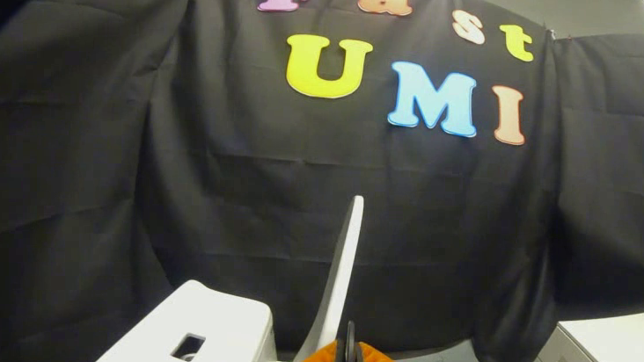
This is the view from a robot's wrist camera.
<question>Give the depth of point (391, 222) relative to the camera.</question>
<answer>The depth is 100.0 cm.</answer>
<question>What distance separates point (513, 360) from point (166, 229)?</question>
<answer>That's roughly 168.3 cm.</answer>
<question>Depth to point (527, 120), please.</question>
<answer>Its depth is about 105.7 cm.</answer>
<question>Checking: how far is point (166, 229) from my camera right now?</question>
<answer>I'd estimate 93.4 cm.</answer>
